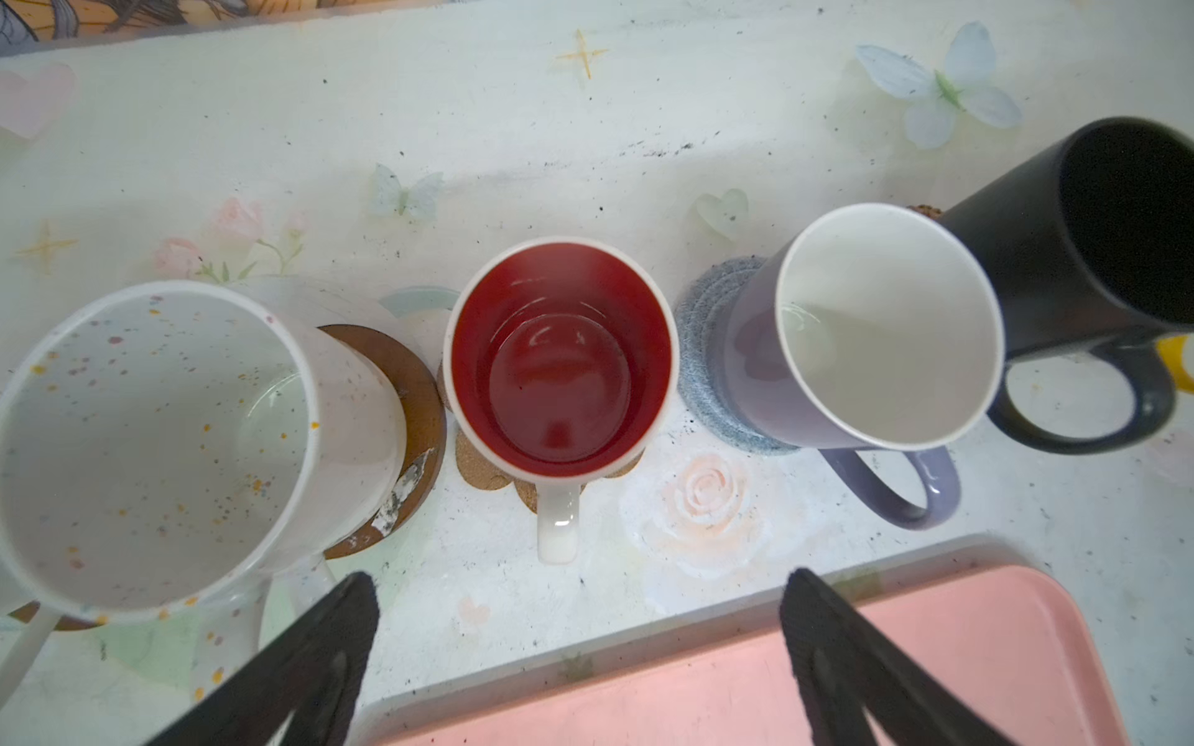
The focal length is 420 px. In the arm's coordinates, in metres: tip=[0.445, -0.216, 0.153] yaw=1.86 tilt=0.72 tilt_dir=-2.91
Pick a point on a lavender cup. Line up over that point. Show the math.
Lavender cup: at (885, 324)
Spot straight below the gripper: (565, 531)
Gap right in the picture ≈ 0.149 m
Gap up in the picture ≈ 0.089 m
Picture right, in the arm's axes = (cos(yaw), sin(yaw)) = (cos(1.86), sin(1.86)) = (-0.285, 0.958)
Picture up, in the arm's axes = (-sin(yaw), cos(yaw)) = (-0.958, -0.285)
Move = gap right × picture right + gap up × picture up = 0.149 × (-0.285, 0.958) + 0.089 × (-0.958, -0.285) = (-0.128, 0.117) m
Target = tip + move = (0.445, -0.216) + (-0.128, 0.117) = (0.317, -0.099) m
Length of the move = √((-0.128)² + 0.117²) = 0.173 m
Lined up before moving (within 0.02 m)? 0.173 ≥ 0.02, so no
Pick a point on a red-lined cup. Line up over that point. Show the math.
Red-lined cup: at (560, 352)
Spot straight below the gripper: (565, 531)
Gap right in the picture ≈ -0.003 m
Gap up in the picture ≈ 0.088 m
Picture right, in the arm's axes = (cos(yaw), sin(yaw)) = (cos(1.86), sin(1.86)) = (-0.285, 0.958)
Picture up, in the arm's axes = (-sin(yaw), cos(yaw)) = (-0.958, -0.285)
Move = gap right × picture right + gap up × picture up = -0.003 × (-0.285, 0.958) + 0.088 × (-0.958, -0.285) = (-0.083, -0.028) m
Target = tip + move = (0.445, -0.216) + (-0.083, -0.028) = (0.362, -0.244) m
Length of the move = √((-0.083)² + (-0.028)²) = 0.088 m
Lined up before moving (within 0.02 m)? 0.088 ≥ 0.02, so no
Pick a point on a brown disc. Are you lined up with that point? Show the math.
Brown disc: at (420, 400)
Spot straight below the gripper: (565, 531)
Gap right in the picture ≈ -0.075 m
Gap up in the picture ≈ 0.062 m
Picture right, in the arm's axes = (cos(yaw), sin(yaw)) = (cos(1.86), sin(1.86)) = (-0.285, 0.958)
Picture up, in the arm's axes = (-sin(yaw), cos(yaw)) = (-0.958, -0.285)
Move = gap right × picture right + gap up × picture up = -0.075 × (-0.285, 0.958) + 0.062 × (-0.958, -0.285) = (-0.038, -0.090) m
Target = tip + move = (0.445, -0.216) + (-0.038, -0.090) = (0.407, -0.306) m
Length of the move = √((-0.038)² + (-0.090)²) = 0.098 m
Lined up (within 0.02 m)? 0.098 ≥ 0.02, so no
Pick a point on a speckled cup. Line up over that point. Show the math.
Speckled cup: at (148, 445)
Spot straight below the gripper: (565, 531)
Gap right in the picture ≈ -0.155 m
Gap up in the picture ≈ 0.037 m
Picture right, in the arm's axes = (cos(yaw), sin(yaw)) = (cos(1.86), sin(1.86)) = (-0.285, 0.958)
Picture up, in the arm's axes = (-sin(yaw), cos(yaw)) = (-0.958, -0.285)
Move = gap right × picture right + gap up × picture up = -0.155 × (-0.285, 0.958) + 0.037 × (-0.958, -0.285) = (0.009, -0.159) m
Target = tip + move = (0.445, -0.216) + (0.009, -0.159) = (0.454, -0.375) m
Length of the move = √(0.009² + (-0.159)²) = 0.159 m
Lined up before moving (within 0.02 m)? 0.159 ≥ 0.02, so no
